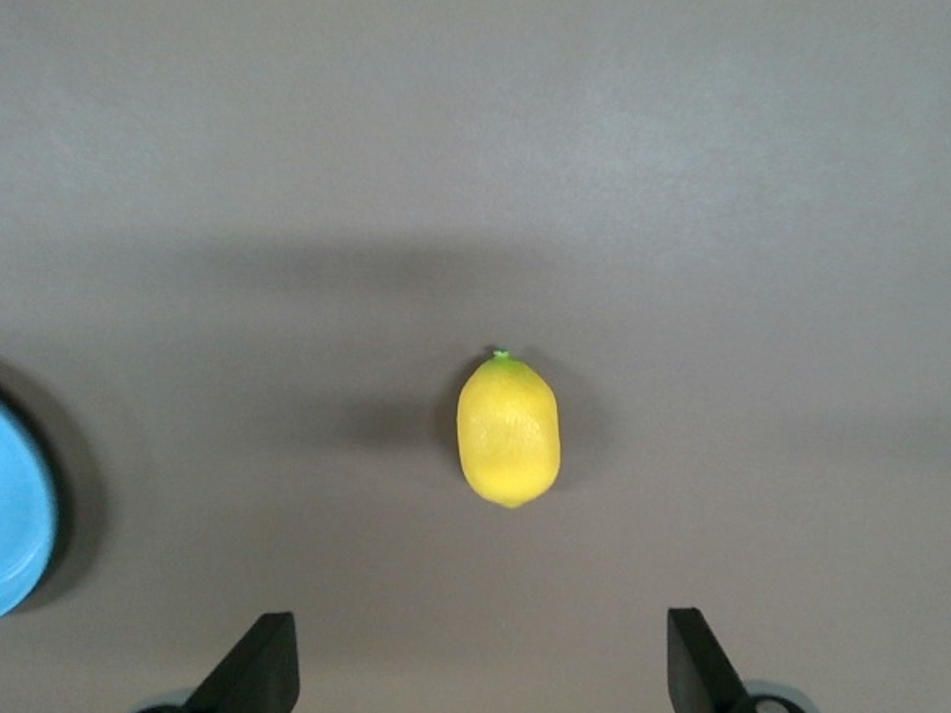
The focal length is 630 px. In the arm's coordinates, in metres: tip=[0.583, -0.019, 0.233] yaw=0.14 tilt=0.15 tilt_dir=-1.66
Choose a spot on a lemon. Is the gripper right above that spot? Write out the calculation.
Lemon: pixel (508, 433)
Spot straight below the gripper: (512, 408)
Offset right in the picture ≈ -0.002 m
Offset up in the picture ≈ -0.013 m
Picture right, in the arm's axes = (cos(yaw), sin(yaw)) = (cos(0.14), sin(0.14)) = (0.990, 0.140)
Picture up, in the arm's axes = (-sin(yaw), cos(yaw)) = (-0.140, 0.990)
Move = offset right × picture right + offset up × picture up = -0.002 × (0.990, 0.140) + (-0.013) × (-0.140, 0.990) = (0.000, -0.013) m
Goal = tip + move = (0.583, -0.019) + (0.000, -0.013) = (0.583, -0.032) m
Length of the move = √(0.000² + (-0.013)²) = 0.013 m
Lined up (within 0.02 m)? 0.013 < 0.02, so yes
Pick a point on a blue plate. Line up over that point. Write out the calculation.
Blue plate: pixel (26, 484)
Spot straight below the gripper: (512, 408)
Offset right in the picture ≈ -0.317 m
Offset up in the picture ≈ -0.059 m
Picture right, in the arm's axes = (cos(yaw), sin(yaw)) = (cos(0.14), sin(0.14)) = (0.990, 0.140)
Picture up, in the arm's axes = (-sin(yaw), cos(yaw)) = (-0.140, 0.990)
Move = offset right × picture right + offset up × picture up = -0.317 × (0.990, 0.140) + (-0.059) × (-0.140, 0.990) = (-0.306, -0.103) m
Goal = tip + move = (0.583, -0.019) + (-0.306, -0.103) = (0.277, -0.122) m
Length of the move = √((-0.306)² + (-0.103)²) = 0.323 m
Lined up to begin with (within 0.02 m)? 0.323 ≥ 0.02, so no
